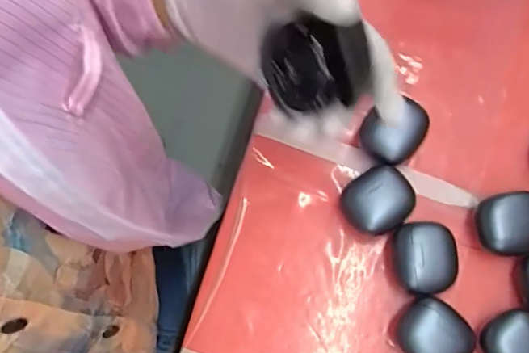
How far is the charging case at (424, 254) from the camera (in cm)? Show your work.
Endpoints: (424, 222), (424, 296)
Real span ≈ 5.9 cm
Span in the image = 296 - 222 = 74 px
Focal length ≈ 450 px
Depth = focal length · real span / span in the image = 450 · 5.9 / 74 = 35.9 cm
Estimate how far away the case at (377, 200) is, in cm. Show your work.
Endpoints: (348, 223), (406, 179)
Real span ≈ 5.9 cm
Span in the image = √((406 - 348)² + (223 - 179)²) = 73 px
Depth = focal length · real span / span in the image = 450 · 5.9 / 73 = 36.4 cm
